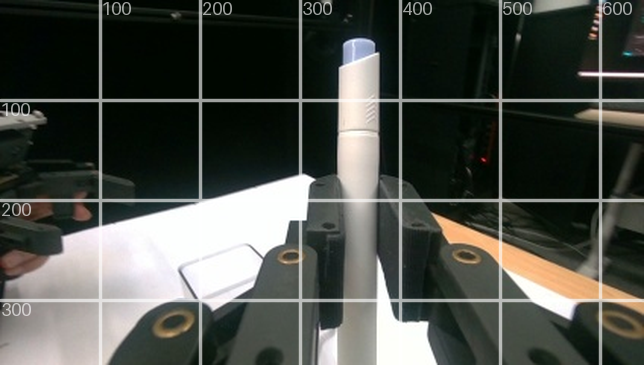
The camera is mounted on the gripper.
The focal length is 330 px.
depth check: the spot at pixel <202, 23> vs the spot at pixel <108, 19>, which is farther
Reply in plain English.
The spot at pixel <202, 23>, by depth.
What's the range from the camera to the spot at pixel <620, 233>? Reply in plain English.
Around 66 inches.
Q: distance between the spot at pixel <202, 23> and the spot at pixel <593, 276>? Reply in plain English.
approx 77 inches
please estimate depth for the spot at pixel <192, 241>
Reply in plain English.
The spot at pixel <192, 241> sits about 19 inches away.
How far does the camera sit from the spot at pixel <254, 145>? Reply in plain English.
I'd estimate 53 inches.
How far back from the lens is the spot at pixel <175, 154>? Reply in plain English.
The depth is 46 inches.
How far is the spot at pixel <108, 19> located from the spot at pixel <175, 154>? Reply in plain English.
I get 17 inches.
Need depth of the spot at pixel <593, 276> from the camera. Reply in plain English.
Approximately 59 inches.
